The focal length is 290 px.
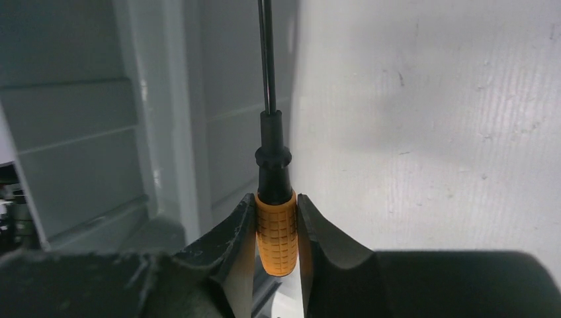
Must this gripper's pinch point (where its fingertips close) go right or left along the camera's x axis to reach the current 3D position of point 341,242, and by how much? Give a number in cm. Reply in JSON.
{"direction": "right", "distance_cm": 1.8}

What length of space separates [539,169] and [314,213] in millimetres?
227

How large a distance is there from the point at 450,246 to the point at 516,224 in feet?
0.190

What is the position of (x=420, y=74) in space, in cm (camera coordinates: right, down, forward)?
(12.0, -7.5, 24.5)

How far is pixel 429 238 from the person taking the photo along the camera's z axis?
28.7 cm

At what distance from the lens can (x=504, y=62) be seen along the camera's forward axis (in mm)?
215

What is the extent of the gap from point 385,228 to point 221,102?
22.1 cm

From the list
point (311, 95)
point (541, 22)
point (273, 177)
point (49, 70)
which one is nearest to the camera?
point (273, 177)

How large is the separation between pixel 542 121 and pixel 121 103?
1.544 ft

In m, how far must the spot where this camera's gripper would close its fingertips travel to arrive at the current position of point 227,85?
0.093

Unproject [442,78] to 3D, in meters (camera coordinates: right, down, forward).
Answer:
(0.136, -0.070, 0.238)

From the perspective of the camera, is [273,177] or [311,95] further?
[311,95]

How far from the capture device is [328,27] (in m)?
0.269

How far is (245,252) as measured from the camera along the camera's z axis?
0.094 meters

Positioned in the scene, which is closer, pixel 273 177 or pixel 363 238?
pixel 273 177

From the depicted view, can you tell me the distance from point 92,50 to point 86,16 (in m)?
0.039

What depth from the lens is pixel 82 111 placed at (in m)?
0.363

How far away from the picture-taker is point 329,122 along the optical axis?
0.982 feet

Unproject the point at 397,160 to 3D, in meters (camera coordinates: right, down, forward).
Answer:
(0.114, -0.001, 0.278)

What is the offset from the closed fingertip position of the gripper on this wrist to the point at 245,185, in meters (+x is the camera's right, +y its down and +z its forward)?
(-0.029, 0.002, 0.096)

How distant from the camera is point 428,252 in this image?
34 mm

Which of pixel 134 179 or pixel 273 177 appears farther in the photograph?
pixel 134 179

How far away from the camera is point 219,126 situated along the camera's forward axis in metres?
0.195

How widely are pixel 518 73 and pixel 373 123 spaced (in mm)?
114

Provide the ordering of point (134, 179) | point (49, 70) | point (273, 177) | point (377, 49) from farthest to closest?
point (134, 179)
point (49, 70)
point (377, 49)
point (273, 177)

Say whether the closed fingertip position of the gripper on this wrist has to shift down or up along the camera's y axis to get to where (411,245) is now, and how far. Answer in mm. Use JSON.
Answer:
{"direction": "down", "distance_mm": 70}

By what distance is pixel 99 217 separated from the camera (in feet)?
1.353
